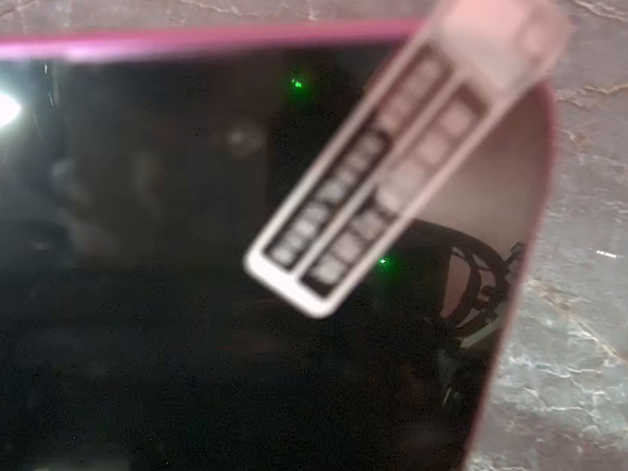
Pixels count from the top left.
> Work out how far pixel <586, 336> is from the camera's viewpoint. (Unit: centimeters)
18.8 centimetres.
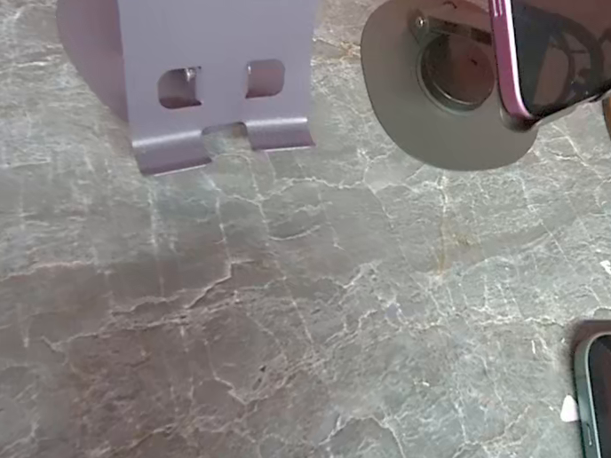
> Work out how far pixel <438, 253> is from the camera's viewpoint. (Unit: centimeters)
22.5 centimetres.
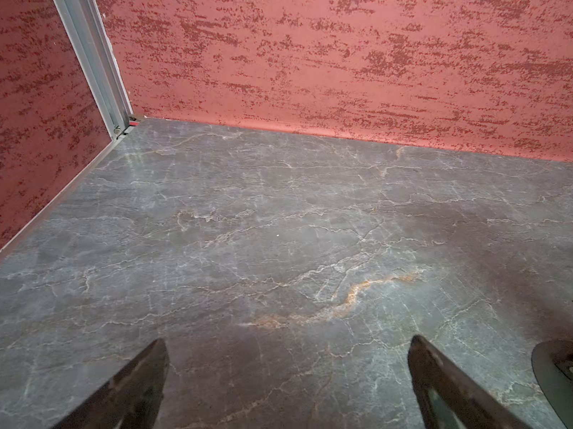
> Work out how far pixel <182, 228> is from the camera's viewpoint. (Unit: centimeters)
25.0 centimetres.
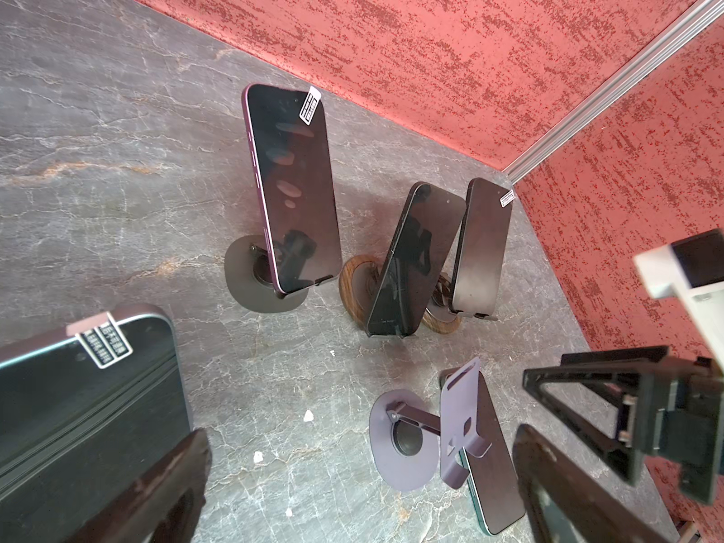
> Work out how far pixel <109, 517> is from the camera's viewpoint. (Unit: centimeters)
6.4 centimetres.
